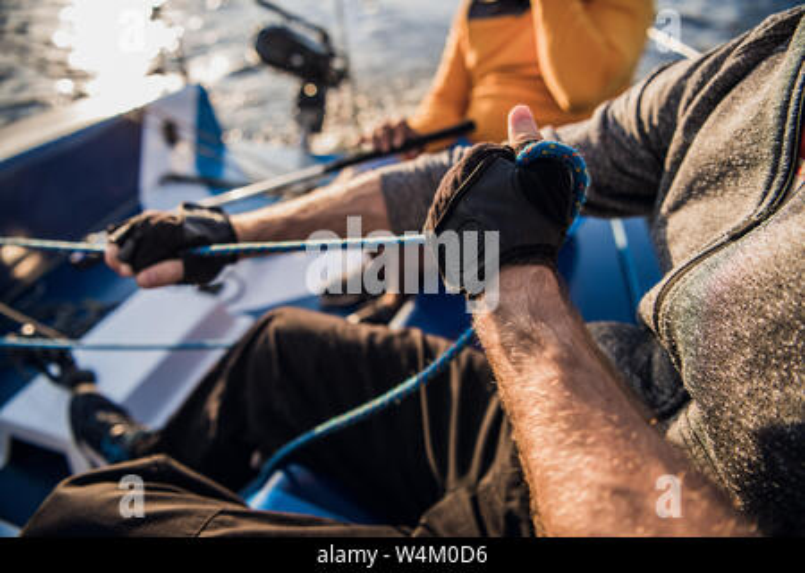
Prompt: Distance of the black fingerless glove at pixel 505,208 from the lens?
Response: Its depth is about 35.8 centimetres.

Prompt: For a two-finger grasp, how wide is the black fingerless glove at pixel 505,208?
Response: Around 9.2 centimetres, I'd say.

Prompt: I'm wondering whether the shirt sleeve at pixel 630,142 is less wide than 40 centimetres. (Y/N)
Response: Y

